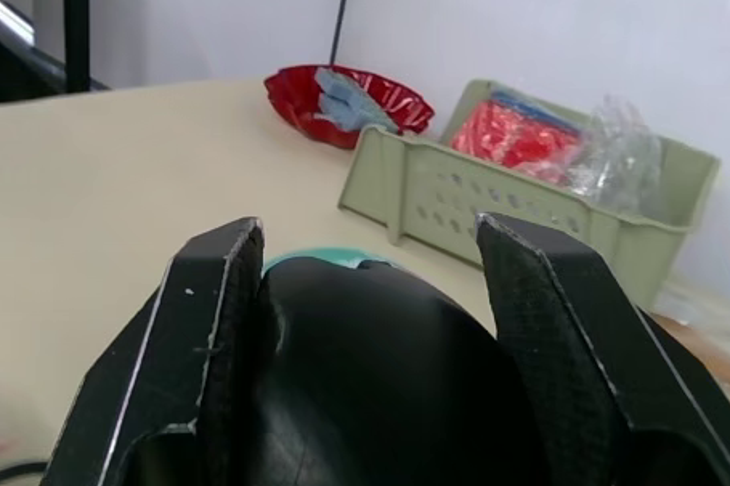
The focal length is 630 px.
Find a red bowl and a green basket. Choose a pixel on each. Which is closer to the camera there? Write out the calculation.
Red bowl: pixel (296, 90), depth ≈ 87.2 cm
Green basket: pixel (413, 185), depth ≈ 59.0 cm
Comparison: 59.0 < 87.2
Answer: green basket
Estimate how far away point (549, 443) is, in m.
0.071
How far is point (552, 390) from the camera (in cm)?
7.0
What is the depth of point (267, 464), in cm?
6.6
